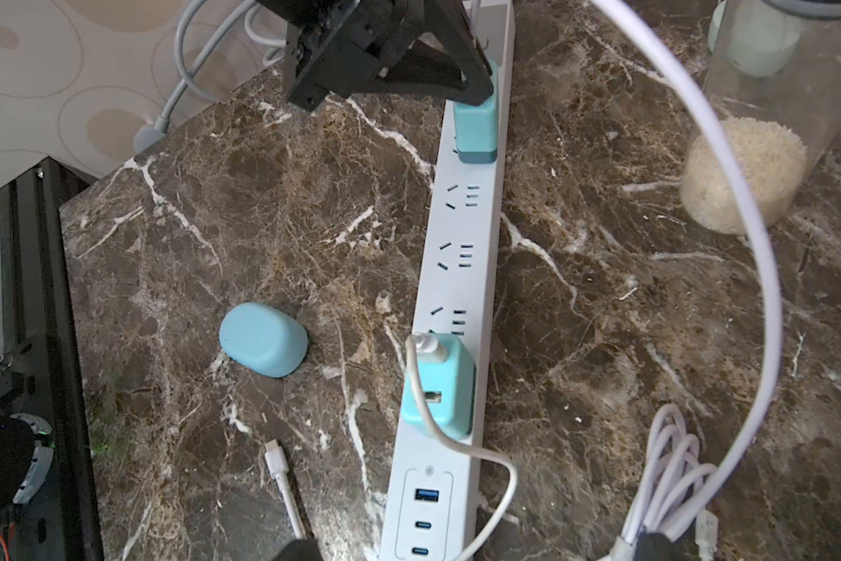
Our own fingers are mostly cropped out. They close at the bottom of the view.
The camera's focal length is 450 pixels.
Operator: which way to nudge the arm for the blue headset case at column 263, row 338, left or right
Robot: left
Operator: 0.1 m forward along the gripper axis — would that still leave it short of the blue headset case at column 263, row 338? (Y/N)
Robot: Y.
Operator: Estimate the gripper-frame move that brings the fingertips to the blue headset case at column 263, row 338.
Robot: Left by 0.141 m / down by 0.063 m / forward by 0.191 m.
